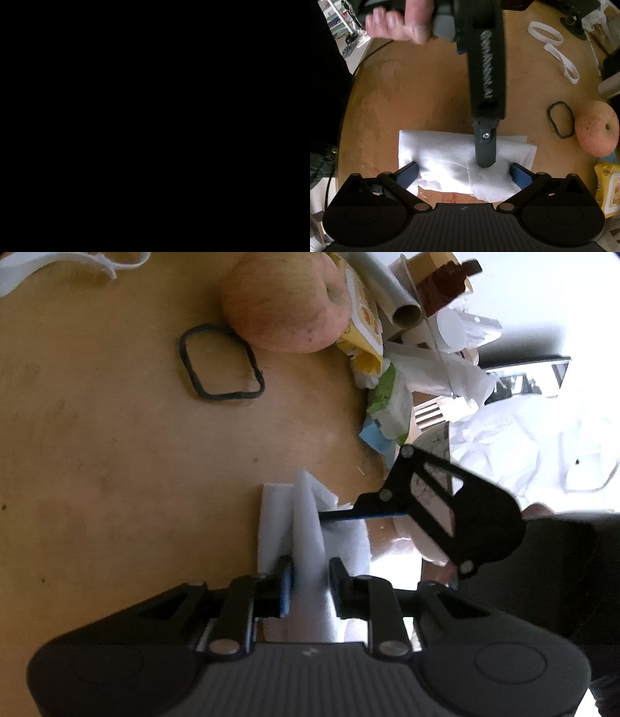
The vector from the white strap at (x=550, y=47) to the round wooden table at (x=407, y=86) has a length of 247 millimetres.
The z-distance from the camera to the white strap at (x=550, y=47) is 184 millimetres.
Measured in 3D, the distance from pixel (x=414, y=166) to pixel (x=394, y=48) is 220 millimetres.
